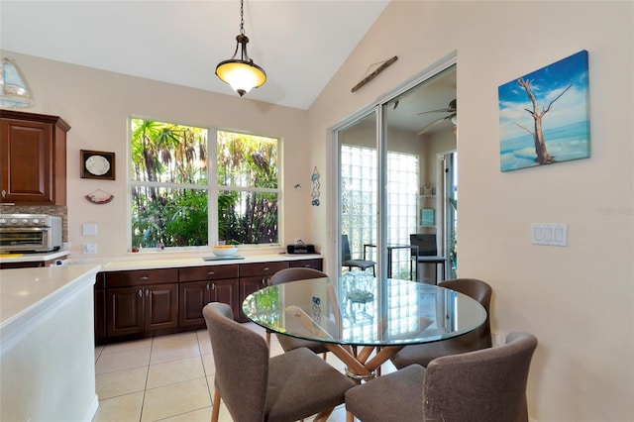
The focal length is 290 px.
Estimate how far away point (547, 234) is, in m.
1.619
